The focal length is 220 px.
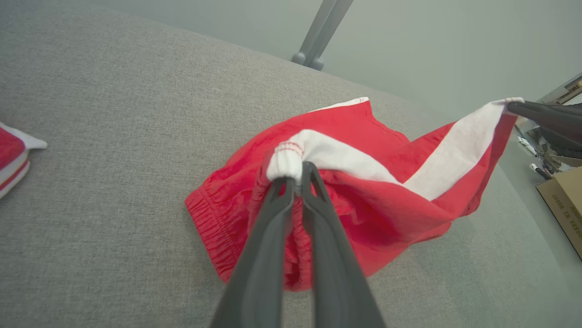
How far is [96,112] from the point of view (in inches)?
7.60

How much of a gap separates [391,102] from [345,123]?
19.9cm

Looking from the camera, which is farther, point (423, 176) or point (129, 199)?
point (423, 176)

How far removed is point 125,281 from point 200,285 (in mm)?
49

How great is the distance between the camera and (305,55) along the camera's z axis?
0.689 metres

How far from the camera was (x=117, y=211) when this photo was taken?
161 mm

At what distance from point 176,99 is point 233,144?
0.255ft

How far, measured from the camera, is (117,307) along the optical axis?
0.136 meters

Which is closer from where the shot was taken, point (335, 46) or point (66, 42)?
point (66, 42)

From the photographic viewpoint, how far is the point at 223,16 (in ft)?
1.838

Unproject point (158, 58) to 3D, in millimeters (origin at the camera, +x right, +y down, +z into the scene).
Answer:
(-158, -117, 259)

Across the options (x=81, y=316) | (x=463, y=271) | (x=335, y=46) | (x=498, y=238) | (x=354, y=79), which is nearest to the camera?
(x=81, y=316)

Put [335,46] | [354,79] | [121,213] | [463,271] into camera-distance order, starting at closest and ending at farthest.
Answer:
[121,213], [463,271], [335,46], [354,79]

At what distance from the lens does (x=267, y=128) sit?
0.867 feet

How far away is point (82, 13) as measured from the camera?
26.0 cm

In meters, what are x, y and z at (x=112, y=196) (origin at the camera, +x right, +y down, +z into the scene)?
(-0.136, 0.030, 0.164)

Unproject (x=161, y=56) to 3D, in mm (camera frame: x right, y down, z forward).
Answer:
(-157, -121, 264)

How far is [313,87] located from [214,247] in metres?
0.285

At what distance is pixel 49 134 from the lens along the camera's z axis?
168 millimetres

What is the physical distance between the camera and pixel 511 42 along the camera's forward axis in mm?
706

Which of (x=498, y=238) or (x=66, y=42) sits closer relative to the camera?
(x=66, y=42)

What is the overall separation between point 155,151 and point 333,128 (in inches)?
8.67

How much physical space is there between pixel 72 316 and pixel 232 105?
219 millimetres
